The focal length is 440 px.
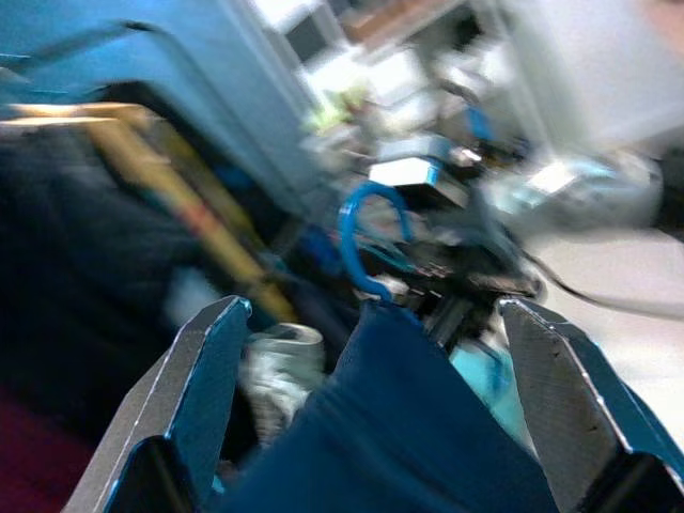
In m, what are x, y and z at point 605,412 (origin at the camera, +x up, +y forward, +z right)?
(-0.025, 0.069, 0.042)

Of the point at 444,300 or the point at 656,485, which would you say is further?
the point at 444,300

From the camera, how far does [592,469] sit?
0.230ft

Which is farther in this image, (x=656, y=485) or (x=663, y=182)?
(x=663, y=182)

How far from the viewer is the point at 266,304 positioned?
0.686 meters

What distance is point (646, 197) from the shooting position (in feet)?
0.975

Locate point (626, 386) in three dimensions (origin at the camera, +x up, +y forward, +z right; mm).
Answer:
(-23, 73, 48)

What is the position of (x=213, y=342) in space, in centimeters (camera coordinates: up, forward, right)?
(-1.7, 8.4, -2.5)

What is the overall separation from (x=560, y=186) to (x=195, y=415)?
311 mm

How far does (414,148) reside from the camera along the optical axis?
24.1 centimetres

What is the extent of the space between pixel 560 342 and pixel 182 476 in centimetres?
7.1

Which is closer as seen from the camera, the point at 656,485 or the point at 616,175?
the point at 656,485

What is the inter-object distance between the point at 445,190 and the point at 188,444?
0.197 meters

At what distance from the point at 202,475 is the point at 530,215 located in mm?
299

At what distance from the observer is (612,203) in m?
0.301

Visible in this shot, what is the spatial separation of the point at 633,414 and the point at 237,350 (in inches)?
3.08

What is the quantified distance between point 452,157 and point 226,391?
19.1cm

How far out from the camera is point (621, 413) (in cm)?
6.8

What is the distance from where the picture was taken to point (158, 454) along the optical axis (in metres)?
0.063

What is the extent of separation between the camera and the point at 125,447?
6.3 centimetres

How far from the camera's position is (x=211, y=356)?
8.3 cm
